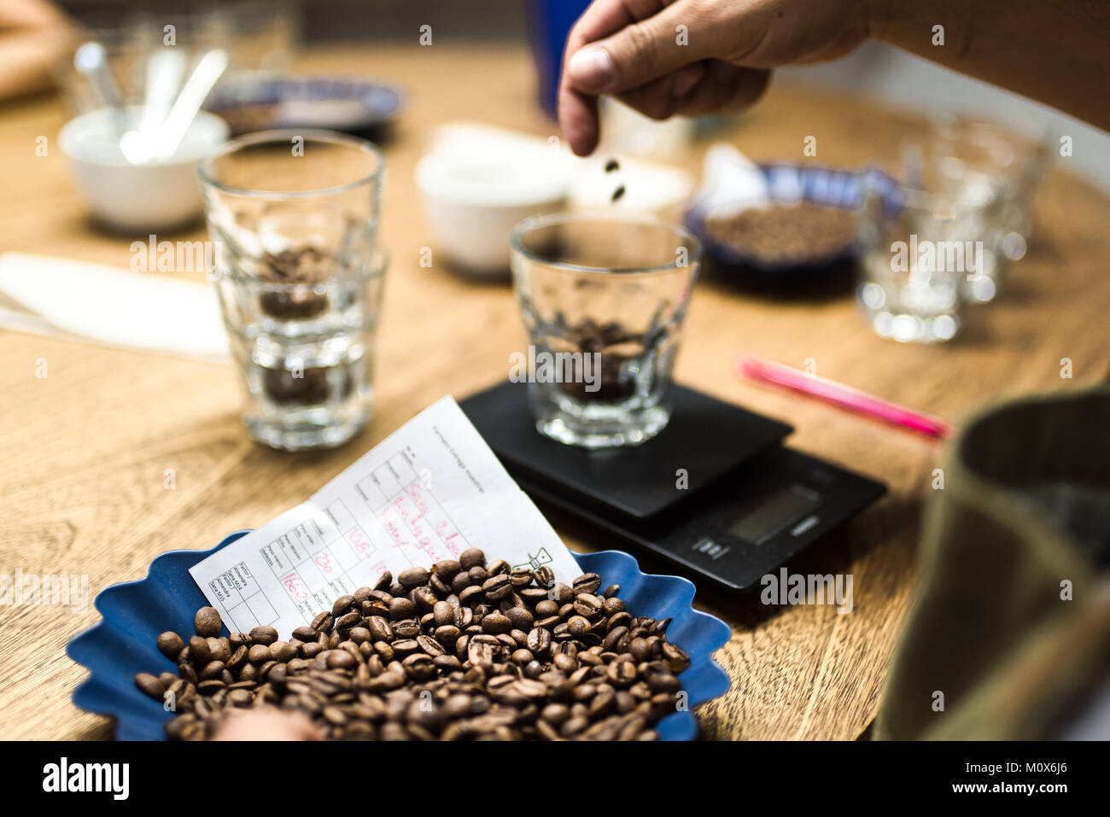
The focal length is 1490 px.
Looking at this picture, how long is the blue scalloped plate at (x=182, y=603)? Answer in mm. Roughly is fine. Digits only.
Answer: 226
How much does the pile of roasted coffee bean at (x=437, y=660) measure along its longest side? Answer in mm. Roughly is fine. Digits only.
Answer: 188
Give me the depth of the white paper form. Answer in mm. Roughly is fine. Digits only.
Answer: 567
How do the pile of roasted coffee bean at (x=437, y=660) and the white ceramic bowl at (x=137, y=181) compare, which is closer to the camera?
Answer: pile of roasted coffee bean
